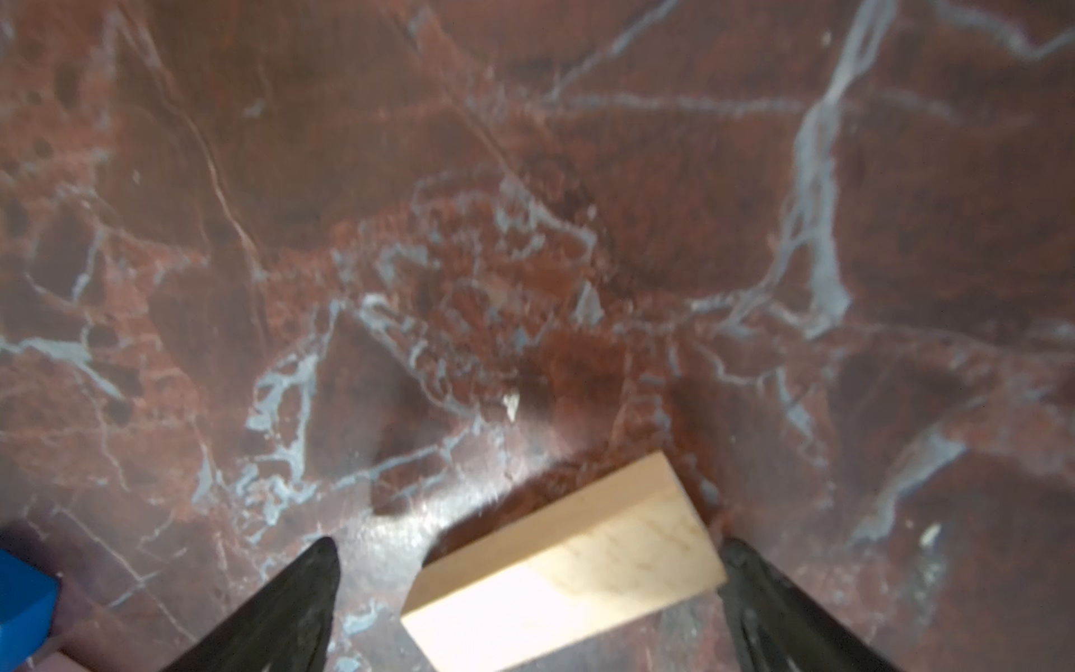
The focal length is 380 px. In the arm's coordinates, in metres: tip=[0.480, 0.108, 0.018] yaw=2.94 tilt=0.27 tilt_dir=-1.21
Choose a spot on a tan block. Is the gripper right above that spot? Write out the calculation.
Tan block: pixel (564, 573)
Where the gripper would land: (520, 555)
Offset right in the picture ≈ 0.011 m
Offset up in the picture ≈ 0.003 m
Picture right, in the arm's axes = (cos(yaw), sin(yaw)) = (cos(2.94), sin(2.94)) = (-0.980, 0.200)
Picture up, in the arm's axes = (-sin(yaw), cos(yaw)) = (-0.200, -0.980)
Move = offset right · picture right + offset up · picture up = 0.011 · (-0.980, 0.200) + 0.003 · (-0.200, -0.980) = (-0.011, -0.001) m
Target = tip + move = (0.480, 0.108) + (-0.011, -0.001) = (0.469, 0.107) m
Length of the move = √((-0.011)² + (-0.001)²) = 0.011 m
Lined up (within 0.02 m)? 0.011 < 0.02, so yes
